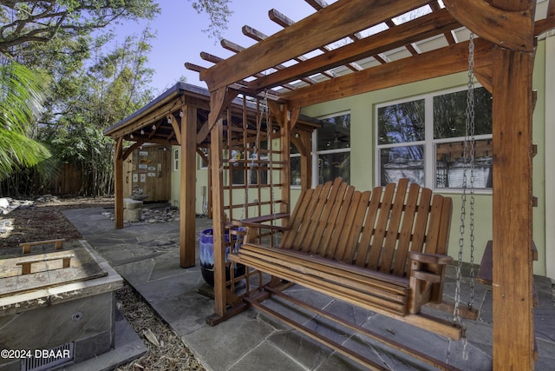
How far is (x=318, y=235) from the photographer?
2.39 metres

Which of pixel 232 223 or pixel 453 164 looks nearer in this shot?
pixel 232 223

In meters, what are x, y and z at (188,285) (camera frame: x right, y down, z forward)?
(-1.04, 1.16, 3.00)

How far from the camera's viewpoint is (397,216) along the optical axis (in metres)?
2.02

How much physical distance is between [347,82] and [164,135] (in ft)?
17.0

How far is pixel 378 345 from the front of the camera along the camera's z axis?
1925 mm

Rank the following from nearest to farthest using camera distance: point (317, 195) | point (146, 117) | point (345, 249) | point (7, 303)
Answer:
point (7, 303)
point (345, 249)
point (317, 195)
point (146, 117)

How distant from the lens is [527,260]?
110 cm

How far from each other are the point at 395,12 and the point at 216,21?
773 cm

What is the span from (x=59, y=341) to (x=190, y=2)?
8528 millimetres

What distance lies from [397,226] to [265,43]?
1660 mm

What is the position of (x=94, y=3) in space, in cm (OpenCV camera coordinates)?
(-586, -582, 824)

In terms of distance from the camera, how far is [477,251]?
3568 mm

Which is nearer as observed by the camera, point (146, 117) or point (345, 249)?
point (345, 249)

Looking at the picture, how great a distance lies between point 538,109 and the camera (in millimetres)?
3123

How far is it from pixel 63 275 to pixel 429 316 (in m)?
2.28

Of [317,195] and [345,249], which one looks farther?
[317,195]

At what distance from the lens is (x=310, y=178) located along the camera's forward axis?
200 inches

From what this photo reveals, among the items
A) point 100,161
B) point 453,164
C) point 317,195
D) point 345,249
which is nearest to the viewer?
point 345,249

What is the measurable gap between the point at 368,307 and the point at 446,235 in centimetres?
77

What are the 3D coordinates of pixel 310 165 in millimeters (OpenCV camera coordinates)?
(615, -377, 4875)

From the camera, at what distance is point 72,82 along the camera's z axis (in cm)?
1140

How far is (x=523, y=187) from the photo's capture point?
1112 millimetres
